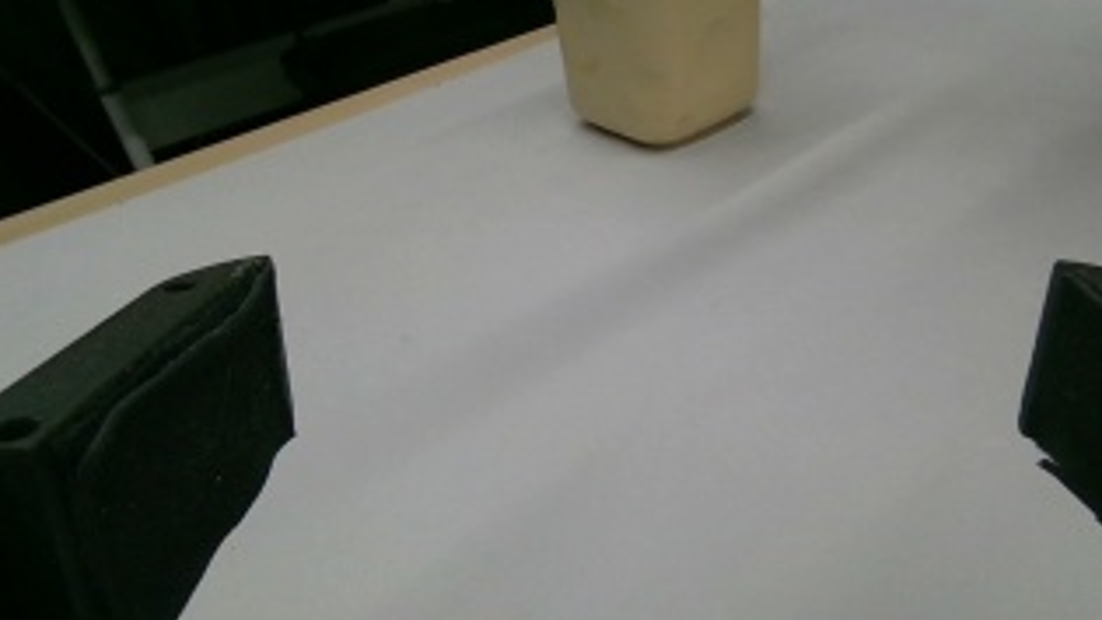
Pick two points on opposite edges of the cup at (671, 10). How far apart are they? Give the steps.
Actual span: about 9.7 cm
Endpoints: (557, 10), (757, 10)
Span in the image = 757 - 557 = 200 px
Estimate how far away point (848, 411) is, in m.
0.225
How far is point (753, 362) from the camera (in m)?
0.247
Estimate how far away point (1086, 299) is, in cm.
8.2
